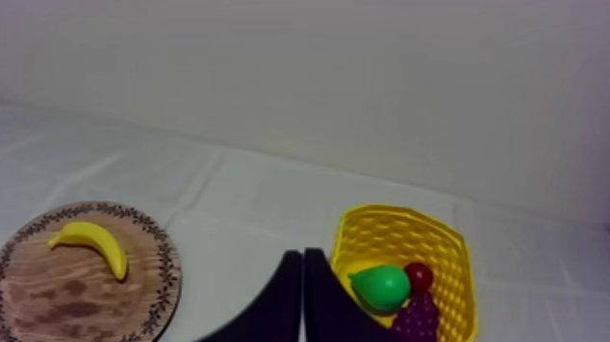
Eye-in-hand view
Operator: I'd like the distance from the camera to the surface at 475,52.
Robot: Depth: 56.6 centimeters.
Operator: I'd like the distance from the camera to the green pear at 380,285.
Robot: Depth: 44.8 centimeters.
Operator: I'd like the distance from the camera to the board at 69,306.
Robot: Depth: 39.8 centimeters.
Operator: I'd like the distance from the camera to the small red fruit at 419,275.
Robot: Depth: 47.5 centimeters.
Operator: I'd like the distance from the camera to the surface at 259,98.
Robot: Depth: 67.7 centimeters.
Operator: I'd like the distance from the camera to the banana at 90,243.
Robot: Depth: 46.8 centimeters.
